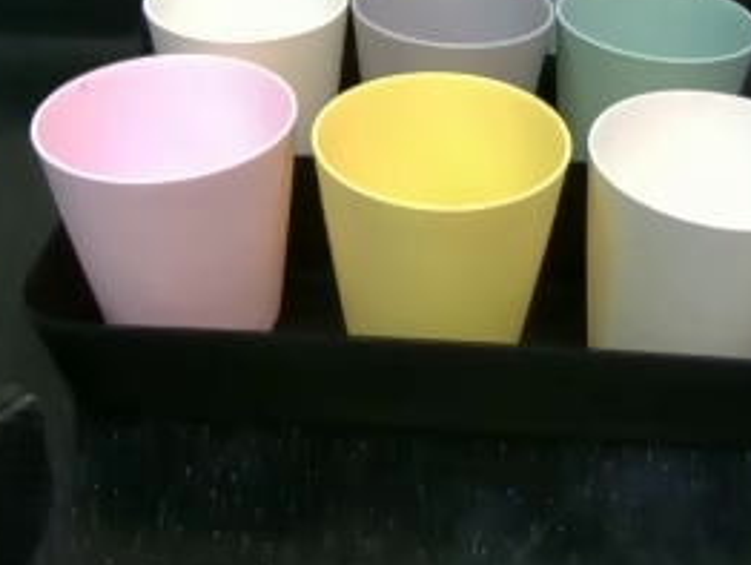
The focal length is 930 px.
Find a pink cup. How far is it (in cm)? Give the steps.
Pixel: (159, 133)
Opposite edges: (156, 325), (167, 56)
Apparent size = √((167 − 156)² + (325 − 56)²) = 269 px
Real size ≈ 8.6 cm
Distance = focal length × real size / apparent size = 930 × 8.6 / 269 = 29.7 cm
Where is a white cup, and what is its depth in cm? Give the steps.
Pixel: (720, 173)
Opposite edges: (720, 96), (720, 354)
Apparent size = 354 − 96 = 258 px
Real size ≈ 8.0 cm
Distance = focal length × real size / apparent size = 930 × 8.0 / 258 = 28.8 cm
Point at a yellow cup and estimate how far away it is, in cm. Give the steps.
Pixel: (439, 144)
Opposite edges: (430, 335), (445, 72)
Apparent size = √((445 − 430)² + (335 − 72)²) = 263 px
Real size ≈ 8.3 cm
Distance = focal length × real size / apparent size = 930 × 8.3 / 263 = 29.3 cm
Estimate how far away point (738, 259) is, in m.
0.244
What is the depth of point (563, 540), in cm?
26.0
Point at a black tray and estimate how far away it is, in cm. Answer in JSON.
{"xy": [305, 374], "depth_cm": 27.5}
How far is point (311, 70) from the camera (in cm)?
33.9
